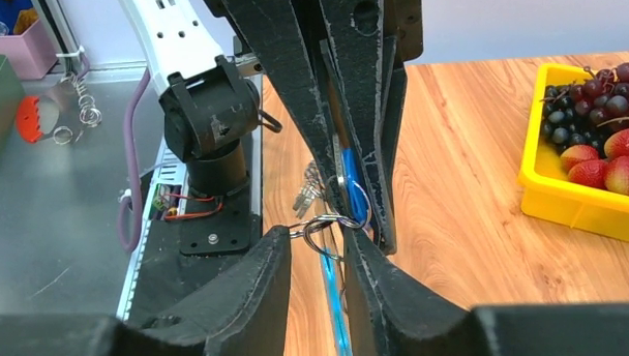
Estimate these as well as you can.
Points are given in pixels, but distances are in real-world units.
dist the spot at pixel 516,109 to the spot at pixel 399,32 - 51.9 centimetres
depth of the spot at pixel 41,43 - 69.4 centimetres
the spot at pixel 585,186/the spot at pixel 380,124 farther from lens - The spot at pixel 585,186
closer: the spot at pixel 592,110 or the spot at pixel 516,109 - The spot at pixel 592,110
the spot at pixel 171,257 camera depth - 44.3 centimetres
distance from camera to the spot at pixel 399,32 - 16.2 centimetres
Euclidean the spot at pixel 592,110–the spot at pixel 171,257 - 49.5 centimetres
